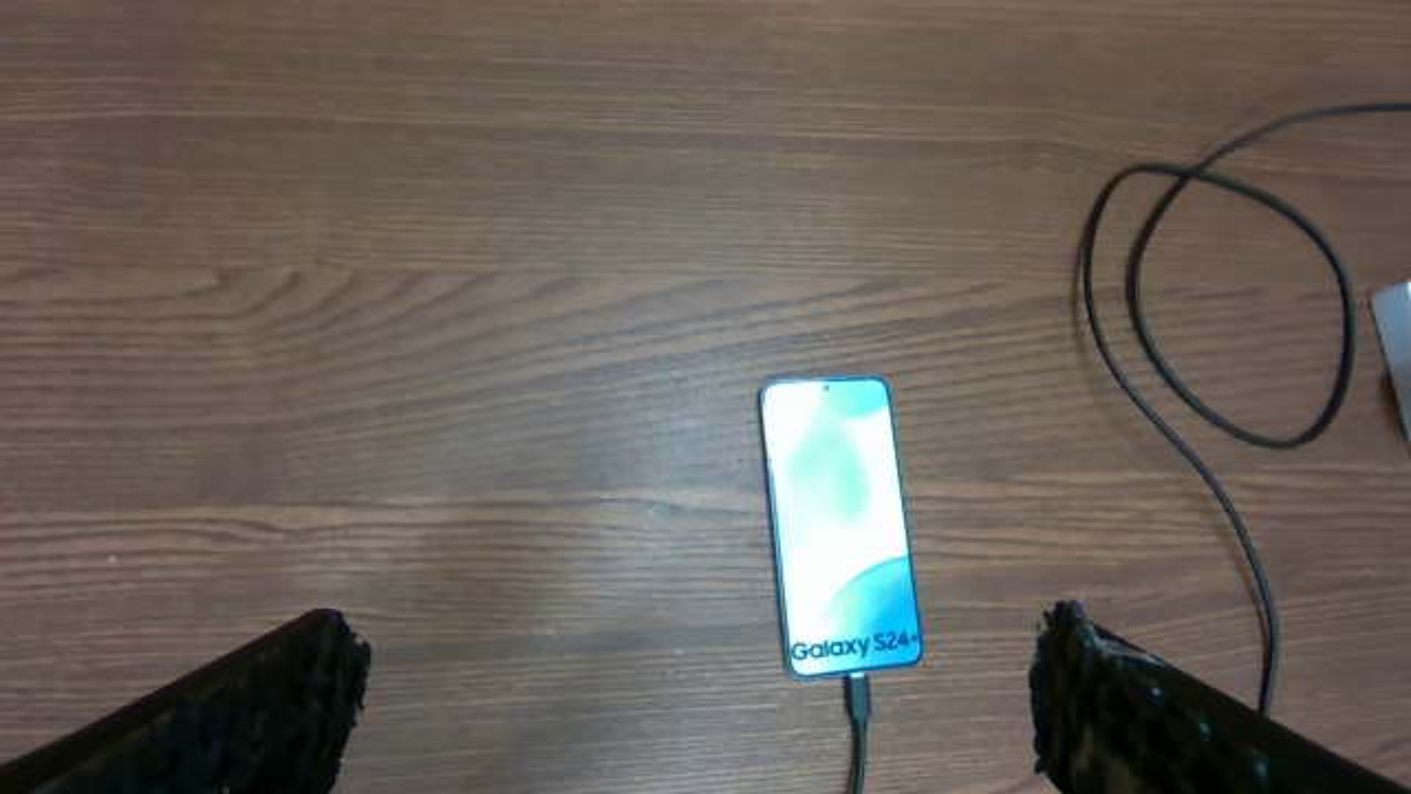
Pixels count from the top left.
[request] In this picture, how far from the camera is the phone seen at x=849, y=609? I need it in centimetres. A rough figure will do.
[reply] 38 cm
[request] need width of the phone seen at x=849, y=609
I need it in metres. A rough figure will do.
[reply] 0.07 m
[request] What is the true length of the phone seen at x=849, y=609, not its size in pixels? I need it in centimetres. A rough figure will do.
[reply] 16 cm
